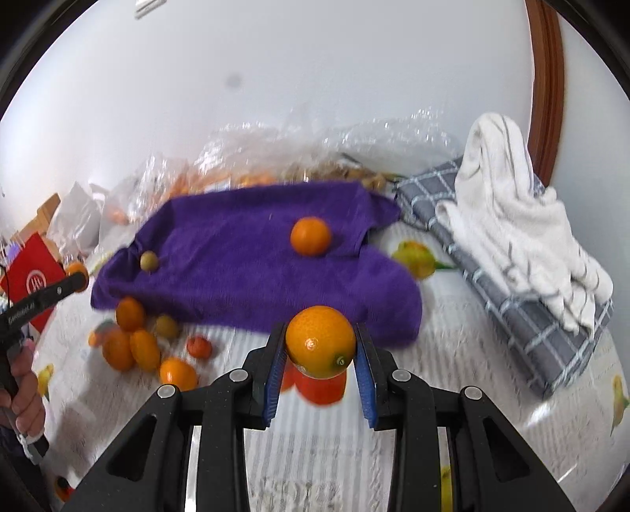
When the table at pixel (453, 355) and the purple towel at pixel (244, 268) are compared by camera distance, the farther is the purple towel.
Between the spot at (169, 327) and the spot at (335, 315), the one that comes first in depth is the spot at (335, 315).
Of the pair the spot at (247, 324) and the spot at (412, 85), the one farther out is the spot at (412, 85).
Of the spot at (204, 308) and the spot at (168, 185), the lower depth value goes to the spot at (204, 308).
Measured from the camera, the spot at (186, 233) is 32.6 centimeters away.
